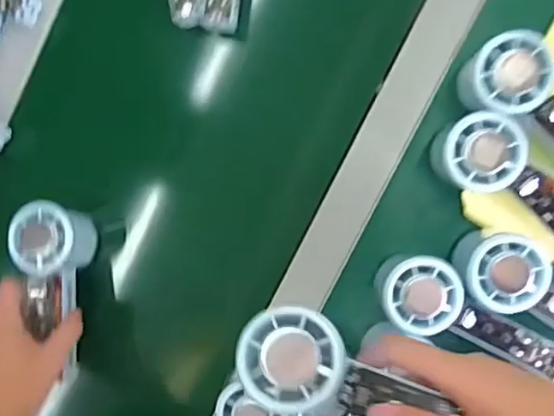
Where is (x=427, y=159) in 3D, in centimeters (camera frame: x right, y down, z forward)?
(12.6, -4.1, 47.9)

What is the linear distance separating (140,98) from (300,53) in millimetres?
512

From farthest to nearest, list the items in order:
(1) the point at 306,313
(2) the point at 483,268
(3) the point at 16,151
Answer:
(3) the point at 16,151, (2) the point at 483,268, (1) the point at 306,313

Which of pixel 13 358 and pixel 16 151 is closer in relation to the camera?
pixel 13 358

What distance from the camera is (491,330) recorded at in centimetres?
43.8

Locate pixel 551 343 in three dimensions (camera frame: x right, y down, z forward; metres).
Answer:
(0.209, 0.104, 0.436)

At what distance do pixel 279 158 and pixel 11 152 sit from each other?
25.16 inches

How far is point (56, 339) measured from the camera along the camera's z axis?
1.526 feet

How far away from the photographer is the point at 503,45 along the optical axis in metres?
0.412

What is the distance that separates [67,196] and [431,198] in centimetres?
39.7

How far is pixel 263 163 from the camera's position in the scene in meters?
1.128

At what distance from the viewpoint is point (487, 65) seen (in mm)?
416

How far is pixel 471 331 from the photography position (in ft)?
1.425

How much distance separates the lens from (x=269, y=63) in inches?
43.79

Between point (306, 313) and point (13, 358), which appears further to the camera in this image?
point (13, 358)

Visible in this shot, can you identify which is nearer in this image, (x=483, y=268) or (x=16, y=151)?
(x=483, y=268)

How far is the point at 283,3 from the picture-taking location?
109.6 cm

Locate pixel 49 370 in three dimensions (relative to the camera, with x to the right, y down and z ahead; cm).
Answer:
(-18.5, 13.2, 44.9)

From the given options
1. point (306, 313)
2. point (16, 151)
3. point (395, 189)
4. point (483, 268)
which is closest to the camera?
point (306, 313)

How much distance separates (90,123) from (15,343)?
27.1 centimetres

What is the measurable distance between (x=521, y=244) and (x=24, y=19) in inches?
18.14

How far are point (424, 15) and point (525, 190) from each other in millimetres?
172

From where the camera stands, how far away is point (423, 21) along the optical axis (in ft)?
1.580
